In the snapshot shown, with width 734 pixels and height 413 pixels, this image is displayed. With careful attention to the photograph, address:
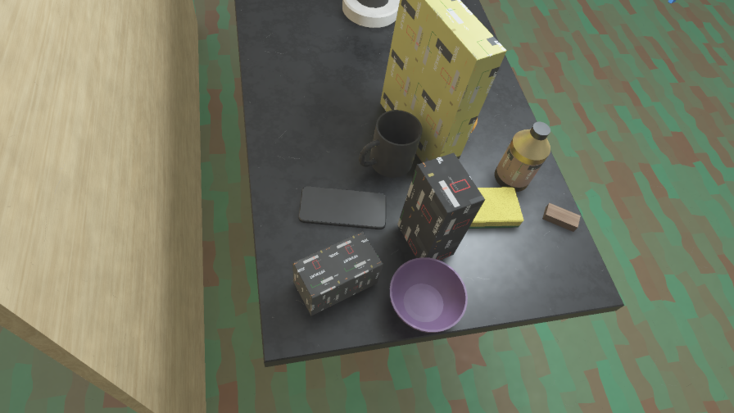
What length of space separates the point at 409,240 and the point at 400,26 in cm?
36.3

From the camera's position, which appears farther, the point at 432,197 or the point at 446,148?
the point at 446,148

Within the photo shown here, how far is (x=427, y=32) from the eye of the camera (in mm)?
776

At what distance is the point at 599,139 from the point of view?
6.544 ft

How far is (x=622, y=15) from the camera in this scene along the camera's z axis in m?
2.471

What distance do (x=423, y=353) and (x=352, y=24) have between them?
927 mm

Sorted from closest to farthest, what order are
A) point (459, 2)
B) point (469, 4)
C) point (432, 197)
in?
point (432, 197), point (459, 2), point (469, 4)

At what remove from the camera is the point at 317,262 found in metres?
0.731

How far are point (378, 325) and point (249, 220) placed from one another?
956 millimetres

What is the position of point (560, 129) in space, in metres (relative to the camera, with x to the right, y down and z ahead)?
(0.784, -0.313, 2.002)

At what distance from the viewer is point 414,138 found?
90.4 cm

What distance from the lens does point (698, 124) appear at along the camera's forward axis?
2.109 metres

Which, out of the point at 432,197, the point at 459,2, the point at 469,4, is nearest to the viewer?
the point at 432,197

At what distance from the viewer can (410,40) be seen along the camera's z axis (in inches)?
32.65

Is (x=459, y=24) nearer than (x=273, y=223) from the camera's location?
Yes

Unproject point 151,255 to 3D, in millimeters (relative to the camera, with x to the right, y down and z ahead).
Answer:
(-393, 89, 903)

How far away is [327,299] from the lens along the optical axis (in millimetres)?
738

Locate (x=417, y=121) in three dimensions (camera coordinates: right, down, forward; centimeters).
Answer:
(8.9, -15.0, 87.5)

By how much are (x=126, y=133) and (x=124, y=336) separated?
0.330 m

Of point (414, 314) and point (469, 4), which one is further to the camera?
point (469, 4)

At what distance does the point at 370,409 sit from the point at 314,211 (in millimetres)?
749

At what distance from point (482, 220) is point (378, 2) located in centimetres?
57.3

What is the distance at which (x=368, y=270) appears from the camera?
28.90 inches
